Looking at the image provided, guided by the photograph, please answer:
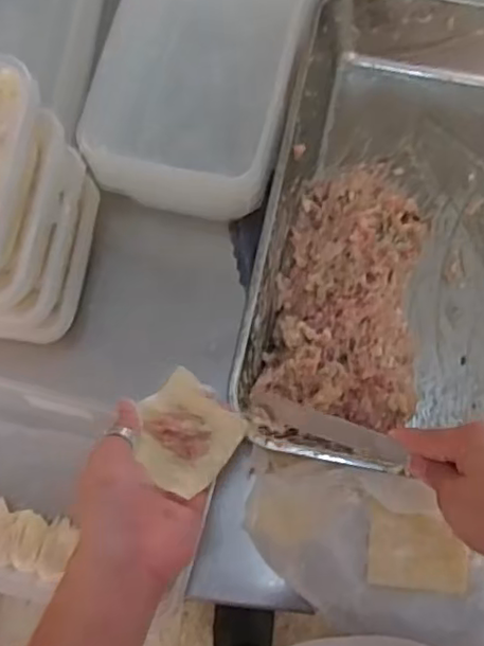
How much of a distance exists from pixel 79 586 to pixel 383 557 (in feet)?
0.938

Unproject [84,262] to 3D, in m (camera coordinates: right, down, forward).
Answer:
(-0.155, -0.060, 0.668)

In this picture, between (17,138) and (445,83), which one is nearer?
(17,138)

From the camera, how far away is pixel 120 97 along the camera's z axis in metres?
0.685

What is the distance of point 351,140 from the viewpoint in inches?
28.34

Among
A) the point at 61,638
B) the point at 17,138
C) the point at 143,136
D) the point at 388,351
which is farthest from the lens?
the point at 143,136

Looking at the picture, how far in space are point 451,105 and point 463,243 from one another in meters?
0.163

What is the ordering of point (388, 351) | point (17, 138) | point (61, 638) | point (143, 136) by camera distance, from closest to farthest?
1. point (61, 638)
2. point (17, 138)
3. point (388, 351)
4. point (143, 136)

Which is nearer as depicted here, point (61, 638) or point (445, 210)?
point (61, 638)

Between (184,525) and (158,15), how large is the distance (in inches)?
20.91

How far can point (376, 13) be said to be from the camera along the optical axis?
0.695 m

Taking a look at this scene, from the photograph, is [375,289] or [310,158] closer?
[375,289]

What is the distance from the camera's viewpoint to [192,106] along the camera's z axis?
70.0cm

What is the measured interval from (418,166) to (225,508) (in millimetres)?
415

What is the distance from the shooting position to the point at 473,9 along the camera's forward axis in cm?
66.9

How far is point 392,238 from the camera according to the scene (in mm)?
621

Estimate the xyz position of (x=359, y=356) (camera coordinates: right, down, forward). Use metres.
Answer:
(0.110, 0.031, 0.598)

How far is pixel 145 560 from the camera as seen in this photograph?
0.436m

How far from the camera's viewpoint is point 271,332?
0.625 metres

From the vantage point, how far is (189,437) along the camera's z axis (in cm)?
51.0

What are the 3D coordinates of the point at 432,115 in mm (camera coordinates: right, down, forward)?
(212, -229, 717)

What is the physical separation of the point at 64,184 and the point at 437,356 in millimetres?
385

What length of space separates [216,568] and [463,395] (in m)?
0.292
